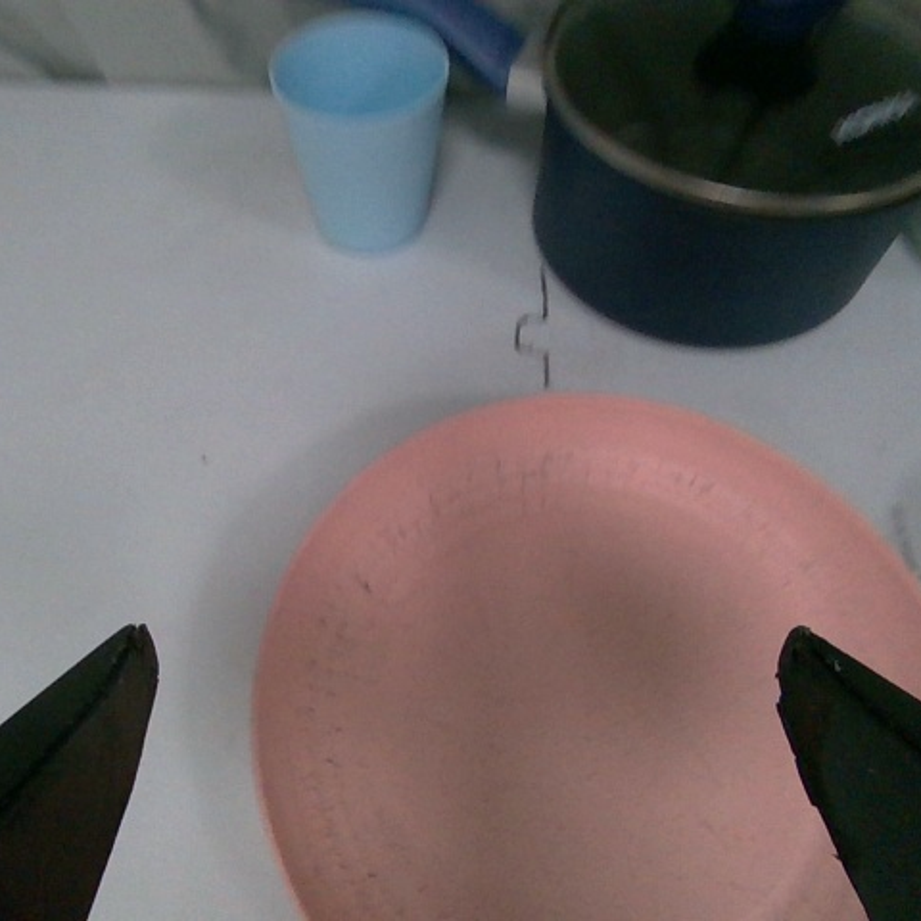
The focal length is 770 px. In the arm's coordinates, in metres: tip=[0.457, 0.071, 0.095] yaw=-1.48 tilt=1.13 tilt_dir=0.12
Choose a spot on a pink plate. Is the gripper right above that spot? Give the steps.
Pink plate: at (517, 689)
Where the gripper would land: (422, 846)
Offset right in the picture ≈ 0.035 m
Offset up in the picture ≈ 0.050 m
Picture right, in the arm's axes = (cos(yaw), sin(yaw)) = (cos(-1.48), sin(-1.48)) = (0.091, -0.996)
Picture up, in the arm's axes = (-sin(yaw), cos(yaw)) = (0.996, 0.091)
Move = offset right × picture right + offset up × picture up = 0.035 × (0.091, -0.996) + 0.050 × (0.996, 0.091) = (0.053, -0.030) m
Target = tip + move = (0.457, 0.071) + (0.053, -0.030) = (0.510, 0.041) m
Distance to move = √(0.053² + (-0.030)²) = 0.061 m
Lined up (within 0.02 m)? 0.061 ≥ 0.02, so no
